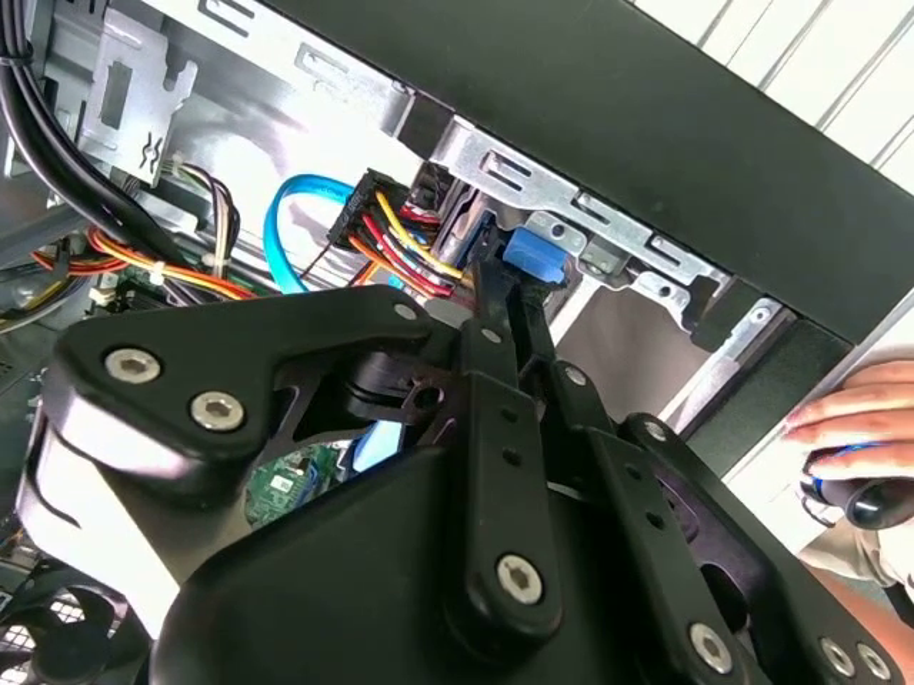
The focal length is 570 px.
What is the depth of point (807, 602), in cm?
8.4
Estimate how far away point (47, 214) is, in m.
0.242
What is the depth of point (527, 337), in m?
0.139
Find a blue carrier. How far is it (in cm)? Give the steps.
Position in the image: (529, 257)
Opposite edges: (509, 241), (564, 271)
Size in the image = sqrt((564 - 509)^2 + (271 - 241)^2) = 63 px
Physical size ≈ 1.7 cm
Depth = focal length * physical size / size in the image = 570 * 1.7 / 63 = 15.4 cm
